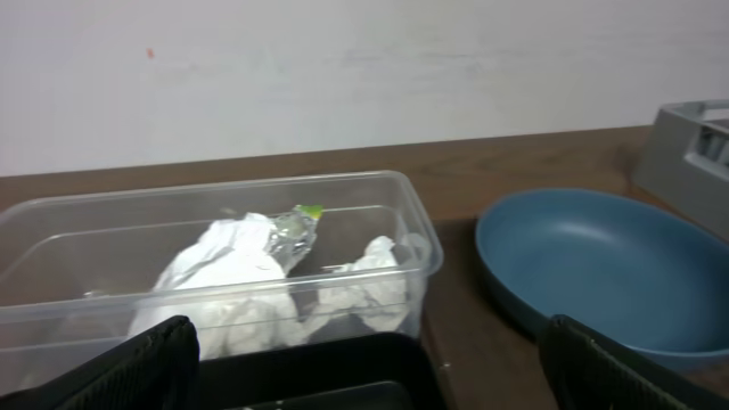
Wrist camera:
farther object (pixel column 265, row 313 | pixel column 16, row 180):
Pixel column 16, row 180.
3D dist pixel column 545, row 145 to pixel column 259, row 268:
51.6 centimetres.
pixel column 545, row 145 camera depth:
60.5 centimetres.
foreground pick, pixel column 259, row 268 vs pixel column 232, row 305:
Pixel column 232, row 305.
pixel column 414, row 116 range from camera:
60.1 centimetres.
viewer distance to pixel column 434, row 88:
58.2 centimetres.
pixel column 232, row 305–pixel column 265, row 313 distance:
2.2 centimetres.
